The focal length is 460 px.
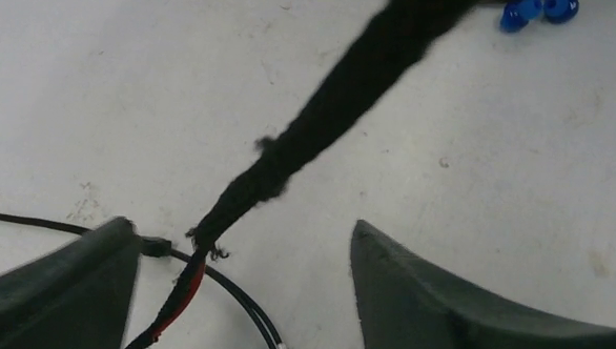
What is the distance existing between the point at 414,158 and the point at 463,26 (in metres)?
0.099

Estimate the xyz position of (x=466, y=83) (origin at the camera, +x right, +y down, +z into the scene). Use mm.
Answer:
(90, -52, 274)

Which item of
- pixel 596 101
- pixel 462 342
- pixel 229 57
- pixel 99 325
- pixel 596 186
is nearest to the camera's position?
pixel 462 342

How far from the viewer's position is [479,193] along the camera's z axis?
0.791 ft

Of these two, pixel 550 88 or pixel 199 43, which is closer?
pixel 550 88

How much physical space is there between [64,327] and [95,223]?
18.1 cm

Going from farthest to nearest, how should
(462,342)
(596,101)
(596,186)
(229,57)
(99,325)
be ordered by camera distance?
(229,57)
(596,101)
(596,186)
(99,325)
(462,342)

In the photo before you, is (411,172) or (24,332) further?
(411,172)

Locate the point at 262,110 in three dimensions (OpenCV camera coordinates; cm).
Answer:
(-2.9, -3.9, 28.0)

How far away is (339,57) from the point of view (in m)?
0.293

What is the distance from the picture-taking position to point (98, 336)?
0.108m

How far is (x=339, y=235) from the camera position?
0.237 metres

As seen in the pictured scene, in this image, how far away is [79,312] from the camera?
9.6 cm

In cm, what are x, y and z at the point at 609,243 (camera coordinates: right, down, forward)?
(13.8, 3.2, 22.4)

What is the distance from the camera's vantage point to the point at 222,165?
10.40 inches

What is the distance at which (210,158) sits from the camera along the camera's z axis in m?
0.267

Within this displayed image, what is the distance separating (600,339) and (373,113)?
0.232m

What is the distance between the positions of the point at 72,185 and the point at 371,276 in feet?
0.722

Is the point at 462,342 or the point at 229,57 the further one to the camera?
the point at 229,57

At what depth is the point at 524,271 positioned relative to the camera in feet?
0.727

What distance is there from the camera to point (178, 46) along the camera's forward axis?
31.3cm

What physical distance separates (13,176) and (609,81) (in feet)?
1.175

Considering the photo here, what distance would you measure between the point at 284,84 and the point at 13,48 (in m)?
0.226
